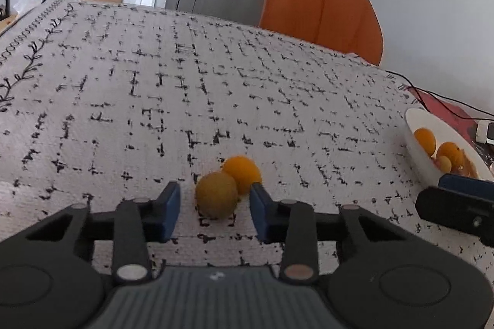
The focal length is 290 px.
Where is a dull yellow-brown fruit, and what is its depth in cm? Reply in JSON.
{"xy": [215, 189], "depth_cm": 15.6}
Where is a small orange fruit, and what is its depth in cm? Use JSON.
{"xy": [424, 136], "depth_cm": 28.1}
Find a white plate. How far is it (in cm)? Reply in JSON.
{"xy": [415, 117], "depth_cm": 32.4}
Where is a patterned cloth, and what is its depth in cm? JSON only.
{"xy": [96, 105], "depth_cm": 20.8}
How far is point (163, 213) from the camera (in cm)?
9.7
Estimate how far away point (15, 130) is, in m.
0.163
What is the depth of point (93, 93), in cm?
22.0
